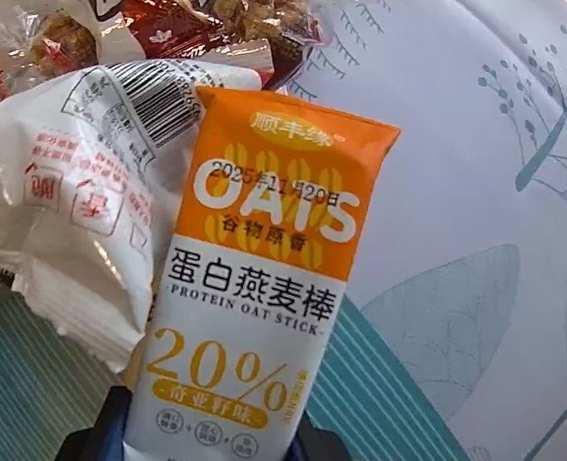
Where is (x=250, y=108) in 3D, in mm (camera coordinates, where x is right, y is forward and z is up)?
(-6, 88, 27)

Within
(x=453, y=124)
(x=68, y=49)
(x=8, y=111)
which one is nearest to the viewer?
(x=8, y=111)

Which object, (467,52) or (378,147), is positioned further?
(467,52)

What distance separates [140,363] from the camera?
0.088 meters

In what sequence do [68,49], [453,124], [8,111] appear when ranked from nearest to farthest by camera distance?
[8,111] < [68,49] < [453,124]

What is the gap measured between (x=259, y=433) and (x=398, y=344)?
79 millimetres

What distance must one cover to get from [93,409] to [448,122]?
193mm

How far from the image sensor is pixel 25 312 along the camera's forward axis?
5.92 inches

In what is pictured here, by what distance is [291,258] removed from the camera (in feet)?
0.286

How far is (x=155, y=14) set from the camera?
124mm

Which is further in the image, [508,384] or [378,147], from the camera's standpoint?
[508,384]

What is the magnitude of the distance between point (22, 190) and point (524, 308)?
181mm

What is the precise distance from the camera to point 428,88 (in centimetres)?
16.3

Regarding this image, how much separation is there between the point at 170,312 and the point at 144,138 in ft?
0.156

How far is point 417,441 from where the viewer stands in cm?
14.3

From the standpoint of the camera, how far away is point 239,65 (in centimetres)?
13.2

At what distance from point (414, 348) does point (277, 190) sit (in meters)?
0.096

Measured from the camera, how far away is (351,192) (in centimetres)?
8.7

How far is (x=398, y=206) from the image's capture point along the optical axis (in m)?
0.155

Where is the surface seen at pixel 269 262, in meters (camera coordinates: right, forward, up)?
(-0.003, 0.087, -0.007)

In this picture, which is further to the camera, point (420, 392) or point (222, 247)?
point (420, 392)

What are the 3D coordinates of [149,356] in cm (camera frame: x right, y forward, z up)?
(-3.1, 8.7, -2.9)

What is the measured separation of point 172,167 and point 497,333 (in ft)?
0.455
